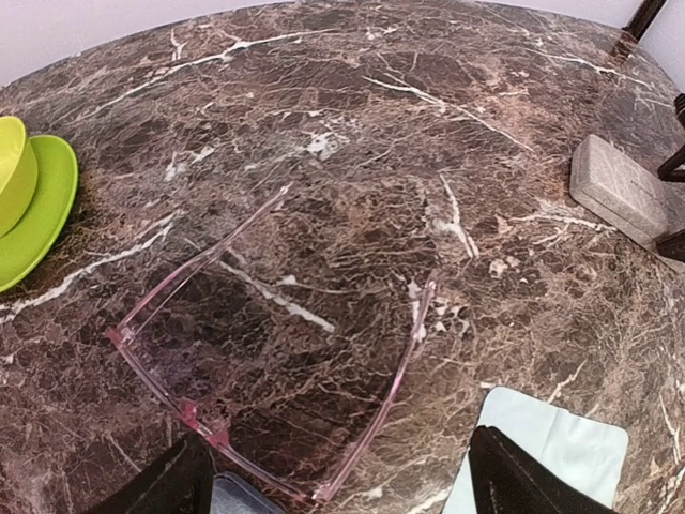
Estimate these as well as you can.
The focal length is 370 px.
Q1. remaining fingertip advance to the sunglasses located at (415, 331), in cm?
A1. Approximately 12.1 cm

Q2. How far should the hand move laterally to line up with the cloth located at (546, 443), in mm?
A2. 137 mm to the right

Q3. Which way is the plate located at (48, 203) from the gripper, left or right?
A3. Left

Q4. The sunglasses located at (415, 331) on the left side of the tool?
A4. No

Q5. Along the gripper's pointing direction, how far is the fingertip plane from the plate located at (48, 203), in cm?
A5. Approximately 16.4 cm

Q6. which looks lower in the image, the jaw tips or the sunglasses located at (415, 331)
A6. The jaw tips

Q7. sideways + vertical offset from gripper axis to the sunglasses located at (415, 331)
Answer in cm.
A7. 4.8 cm to the right, 4.4 cm down

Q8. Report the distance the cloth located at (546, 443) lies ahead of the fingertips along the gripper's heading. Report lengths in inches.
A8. Approximately 2.6 in

